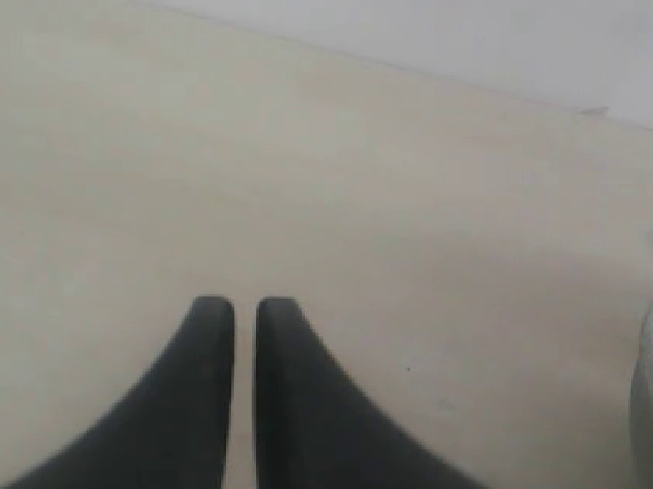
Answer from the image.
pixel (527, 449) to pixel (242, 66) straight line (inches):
14.3
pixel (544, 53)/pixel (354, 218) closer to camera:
pixel (354, 218)
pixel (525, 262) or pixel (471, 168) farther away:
pixel (471, 168)
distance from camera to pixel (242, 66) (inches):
23.7
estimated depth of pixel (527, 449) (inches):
14.8
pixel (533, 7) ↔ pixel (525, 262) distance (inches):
10.9
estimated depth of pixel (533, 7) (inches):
26.4
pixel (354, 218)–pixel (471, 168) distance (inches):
5.6
